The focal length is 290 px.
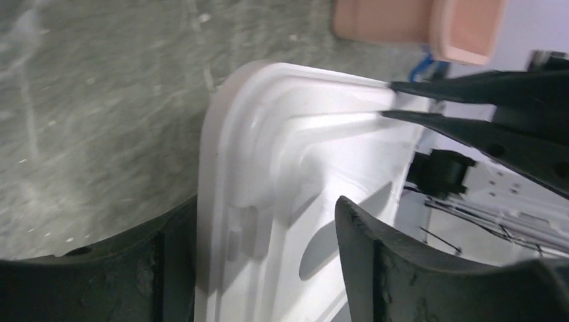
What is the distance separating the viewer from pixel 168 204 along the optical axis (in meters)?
0.271

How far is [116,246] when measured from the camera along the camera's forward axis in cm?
7.7

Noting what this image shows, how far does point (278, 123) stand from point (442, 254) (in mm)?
71

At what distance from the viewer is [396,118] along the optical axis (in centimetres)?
21.0

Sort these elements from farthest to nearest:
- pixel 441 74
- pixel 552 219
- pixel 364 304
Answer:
pixel 441 74, pixel 552 219, pixel 364 304

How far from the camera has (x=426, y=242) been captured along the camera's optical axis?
965 mm

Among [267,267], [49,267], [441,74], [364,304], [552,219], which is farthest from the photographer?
[441,74]

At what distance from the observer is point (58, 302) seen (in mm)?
52

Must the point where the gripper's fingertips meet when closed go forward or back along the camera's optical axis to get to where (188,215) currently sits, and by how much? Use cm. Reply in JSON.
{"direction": "back", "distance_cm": 3.7}

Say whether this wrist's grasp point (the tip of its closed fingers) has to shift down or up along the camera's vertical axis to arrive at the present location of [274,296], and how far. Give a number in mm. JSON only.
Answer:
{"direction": "down", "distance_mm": 53}

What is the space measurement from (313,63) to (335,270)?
0.252 m

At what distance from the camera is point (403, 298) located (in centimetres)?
6.2

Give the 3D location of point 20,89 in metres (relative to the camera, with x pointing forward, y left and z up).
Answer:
(0.177, 0.163, 0.045)

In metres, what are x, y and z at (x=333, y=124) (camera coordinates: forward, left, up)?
(0.154, -0.027, 0.020)

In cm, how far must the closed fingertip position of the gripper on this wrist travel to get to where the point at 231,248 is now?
4.2

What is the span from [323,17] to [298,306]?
0.321 metres

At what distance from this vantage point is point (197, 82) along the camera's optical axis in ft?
0.852

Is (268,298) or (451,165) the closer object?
(268,298)

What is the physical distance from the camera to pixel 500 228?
29.62 inches

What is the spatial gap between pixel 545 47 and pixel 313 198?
0.702 metres

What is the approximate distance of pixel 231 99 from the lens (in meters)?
0.097

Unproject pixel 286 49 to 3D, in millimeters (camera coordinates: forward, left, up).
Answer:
(324, -3, 127)

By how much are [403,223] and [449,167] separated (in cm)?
32.6

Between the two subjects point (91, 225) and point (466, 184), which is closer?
point (91, 225)

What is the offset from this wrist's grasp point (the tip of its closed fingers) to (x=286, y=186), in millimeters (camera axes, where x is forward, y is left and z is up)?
(-16, -7, 6)

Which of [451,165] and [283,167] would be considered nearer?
[283,167]
